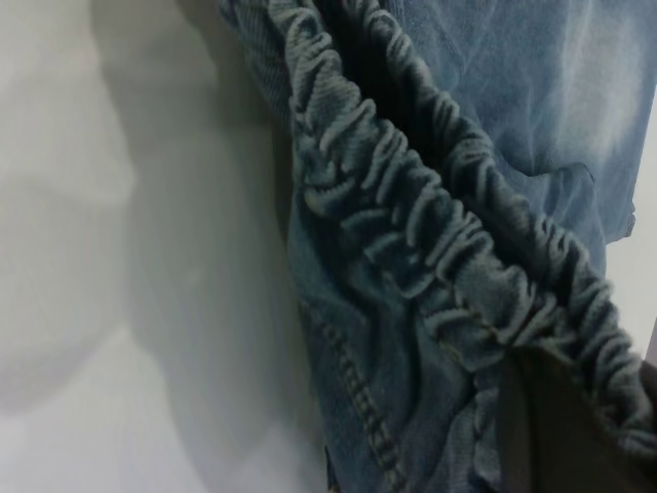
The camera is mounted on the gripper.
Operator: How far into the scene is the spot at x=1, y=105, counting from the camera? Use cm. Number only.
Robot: 16.7
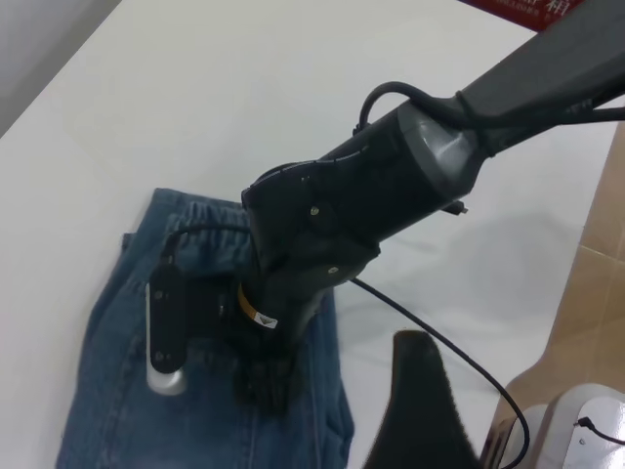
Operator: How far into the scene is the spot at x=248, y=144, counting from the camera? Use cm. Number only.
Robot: 69.2
